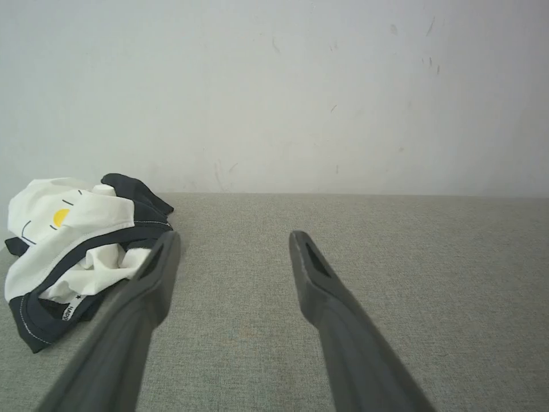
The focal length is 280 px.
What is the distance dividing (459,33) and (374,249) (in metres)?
0.424

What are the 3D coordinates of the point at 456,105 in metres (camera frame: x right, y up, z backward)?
(0.344, 0.191, -0.559)

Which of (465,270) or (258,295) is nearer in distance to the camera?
(258,295)

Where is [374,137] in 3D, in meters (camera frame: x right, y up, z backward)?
(0.200, 0.137, -0.585)

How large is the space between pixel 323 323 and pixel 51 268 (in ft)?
0.957

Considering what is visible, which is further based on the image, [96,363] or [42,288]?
[42,288]

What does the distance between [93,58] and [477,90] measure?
712 mm

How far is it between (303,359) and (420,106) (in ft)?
1.698

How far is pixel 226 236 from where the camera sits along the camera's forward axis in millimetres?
358

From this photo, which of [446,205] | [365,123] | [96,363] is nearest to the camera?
[96,363]

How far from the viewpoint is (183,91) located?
51.7cm

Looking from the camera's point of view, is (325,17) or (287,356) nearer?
(287,356)

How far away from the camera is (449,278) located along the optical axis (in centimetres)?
31.2

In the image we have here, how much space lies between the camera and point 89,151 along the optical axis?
566 millimetres

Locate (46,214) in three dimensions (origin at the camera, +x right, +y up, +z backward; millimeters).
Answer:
(-248, -10, -279)

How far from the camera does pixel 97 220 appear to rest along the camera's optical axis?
26.0 centimetres

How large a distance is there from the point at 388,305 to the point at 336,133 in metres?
0.384

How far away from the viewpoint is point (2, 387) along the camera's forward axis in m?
0.197

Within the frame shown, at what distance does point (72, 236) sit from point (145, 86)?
1.192ft

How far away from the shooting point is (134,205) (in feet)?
0.938

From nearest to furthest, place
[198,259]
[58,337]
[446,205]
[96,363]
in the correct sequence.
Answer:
[96,363]
[58,337]
[198,259]
[446,205]

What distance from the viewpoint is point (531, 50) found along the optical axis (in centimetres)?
51.0

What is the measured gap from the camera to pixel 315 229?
0.381 m
